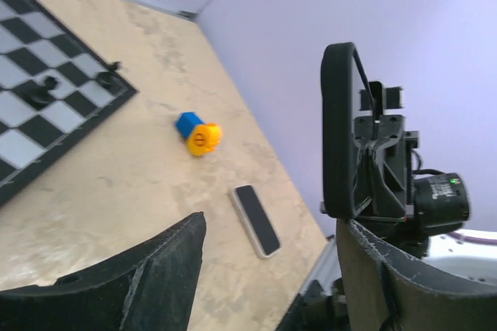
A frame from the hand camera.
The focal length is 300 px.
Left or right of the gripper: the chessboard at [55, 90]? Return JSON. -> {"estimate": "left"}
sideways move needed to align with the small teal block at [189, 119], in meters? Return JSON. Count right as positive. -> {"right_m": -0.166}
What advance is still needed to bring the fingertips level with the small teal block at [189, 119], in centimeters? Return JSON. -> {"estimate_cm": 35.0}
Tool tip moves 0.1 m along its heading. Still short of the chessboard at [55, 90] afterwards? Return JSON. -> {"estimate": true}
